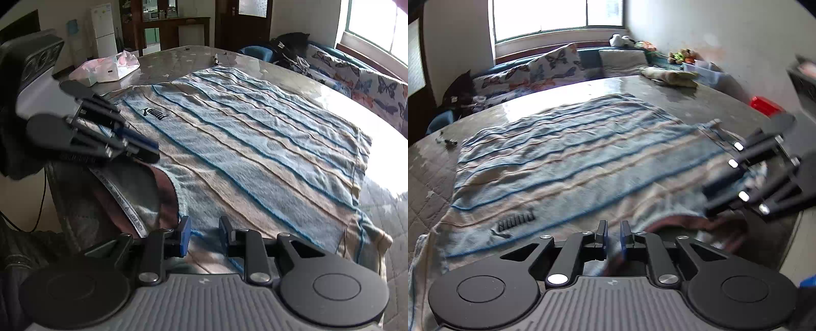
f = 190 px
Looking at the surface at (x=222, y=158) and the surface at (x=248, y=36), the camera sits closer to the surface at (x=222, y=158).
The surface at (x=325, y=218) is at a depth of 6 inches.
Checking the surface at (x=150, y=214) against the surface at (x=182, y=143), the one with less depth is the surface at (x=150, y=214).
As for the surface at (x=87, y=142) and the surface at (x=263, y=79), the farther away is the surface at (x=263, y=79).
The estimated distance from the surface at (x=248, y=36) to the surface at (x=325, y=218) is 102 inches.
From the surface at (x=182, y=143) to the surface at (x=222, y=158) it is 2 inches.
